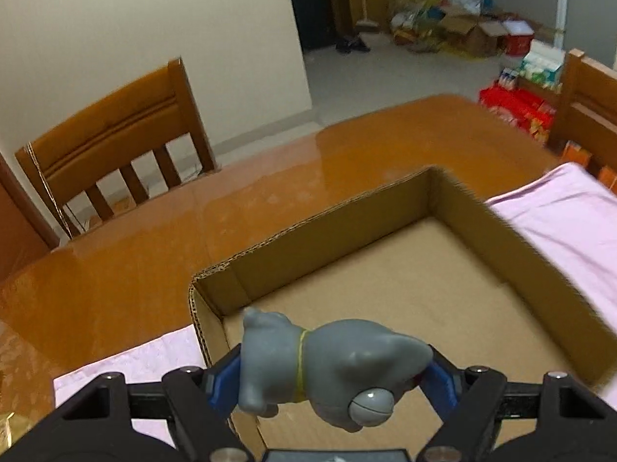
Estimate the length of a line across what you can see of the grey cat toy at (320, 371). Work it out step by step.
True size ≈ 5.9 cm
Edge pixels: (241, 363), (414, 382)
Size in pixels = √((414 - 241)² + (382 - 363)²) = 174 px
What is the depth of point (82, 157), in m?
0.556
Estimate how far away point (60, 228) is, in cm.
177.6
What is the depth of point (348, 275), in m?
0.333
